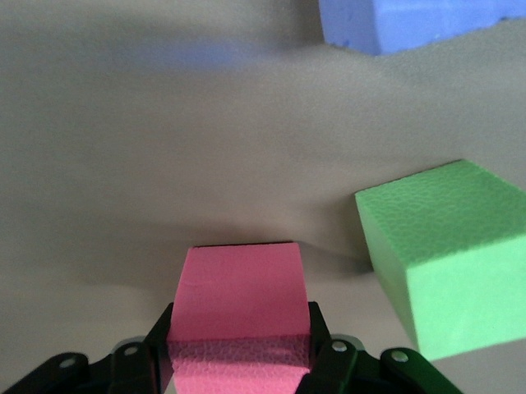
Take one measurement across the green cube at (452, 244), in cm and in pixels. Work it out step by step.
Actual size ≈ 8.1 cm
Opposite edges: (433, 169), (479, 347)
Apparent size = √((479 − 433)² + (347 − 169)²) = 184 px
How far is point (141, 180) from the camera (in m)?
0.154
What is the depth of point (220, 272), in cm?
15.2
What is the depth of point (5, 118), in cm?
13.7
